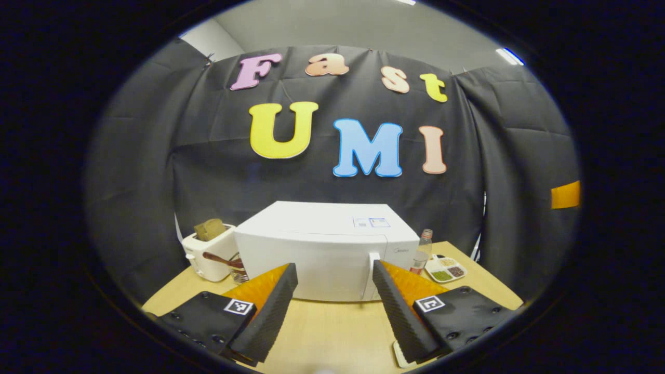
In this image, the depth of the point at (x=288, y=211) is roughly 50.3cm.
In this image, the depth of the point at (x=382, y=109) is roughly 77.9cm.
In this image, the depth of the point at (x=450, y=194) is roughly 80.3cm.
